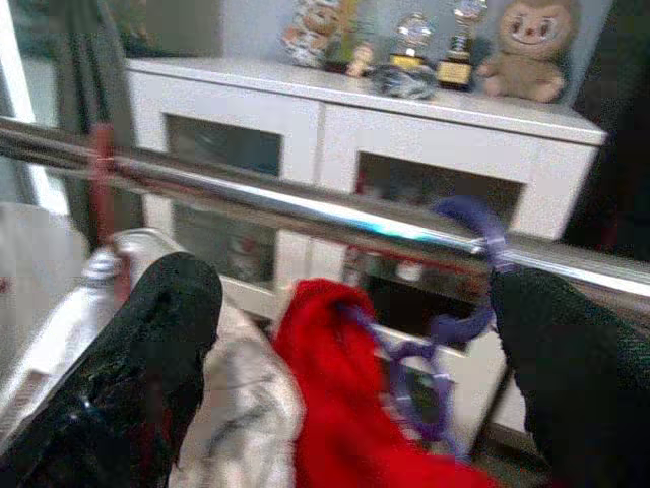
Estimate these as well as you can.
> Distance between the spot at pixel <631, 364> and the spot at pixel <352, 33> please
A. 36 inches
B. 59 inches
A. 36 inches
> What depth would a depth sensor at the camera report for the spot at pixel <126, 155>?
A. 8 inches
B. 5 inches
A. 8 inches
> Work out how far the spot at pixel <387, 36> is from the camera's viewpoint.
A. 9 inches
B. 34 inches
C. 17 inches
B. 34 inches
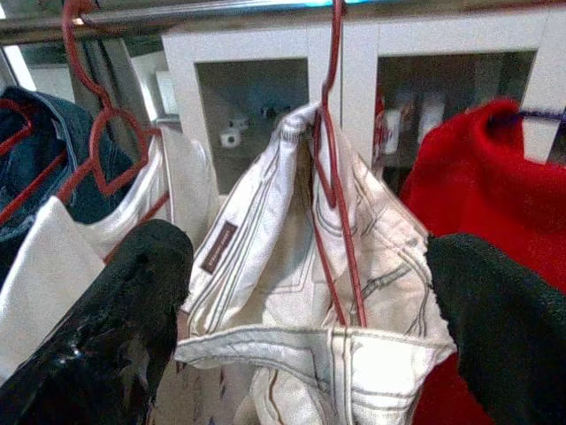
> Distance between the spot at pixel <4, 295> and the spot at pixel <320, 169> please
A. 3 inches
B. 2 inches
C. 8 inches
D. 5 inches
C. 8 inches
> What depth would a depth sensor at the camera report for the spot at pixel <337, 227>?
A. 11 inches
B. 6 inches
A. 11 inches
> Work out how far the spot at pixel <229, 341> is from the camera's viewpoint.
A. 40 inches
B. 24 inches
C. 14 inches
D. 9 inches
D. 9 inches
